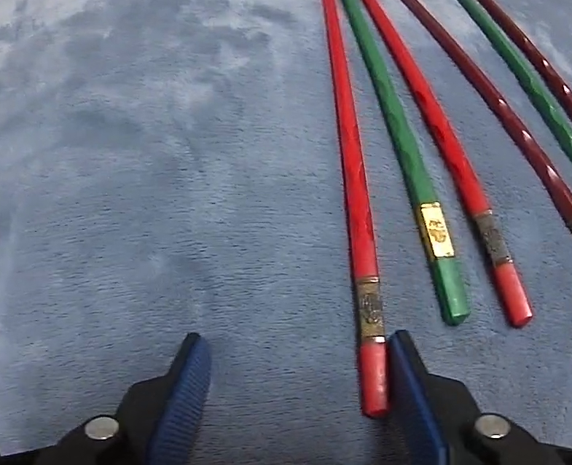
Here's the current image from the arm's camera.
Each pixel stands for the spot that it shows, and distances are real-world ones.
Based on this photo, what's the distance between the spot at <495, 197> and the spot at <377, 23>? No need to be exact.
10cm
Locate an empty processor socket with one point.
Not in frame
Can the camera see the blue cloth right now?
Yep
